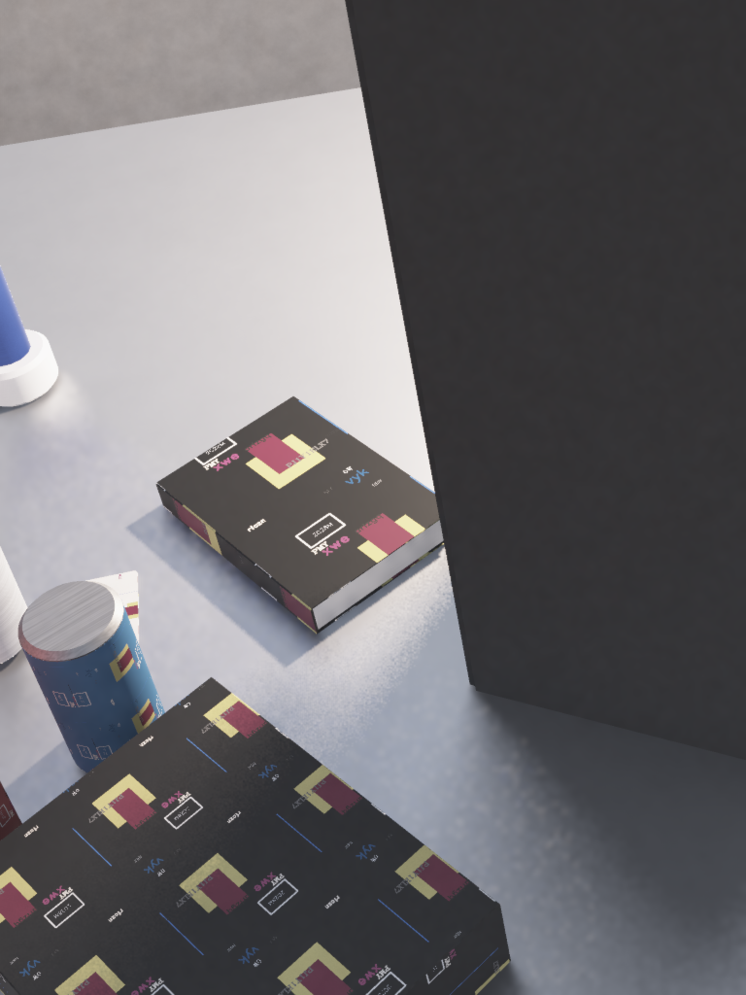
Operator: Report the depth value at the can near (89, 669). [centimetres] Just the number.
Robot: 94.9
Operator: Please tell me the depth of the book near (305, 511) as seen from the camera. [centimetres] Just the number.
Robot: 114.3
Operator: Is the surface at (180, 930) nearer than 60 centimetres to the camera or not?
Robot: no
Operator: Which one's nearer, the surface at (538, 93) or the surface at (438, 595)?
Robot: surface at (538, 93)
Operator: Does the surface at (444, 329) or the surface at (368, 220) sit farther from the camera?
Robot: surface at (368, 220)
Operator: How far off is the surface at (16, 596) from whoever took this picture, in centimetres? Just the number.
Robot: 110.2
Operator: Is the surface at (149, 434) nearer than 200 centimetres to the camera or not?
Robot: yes
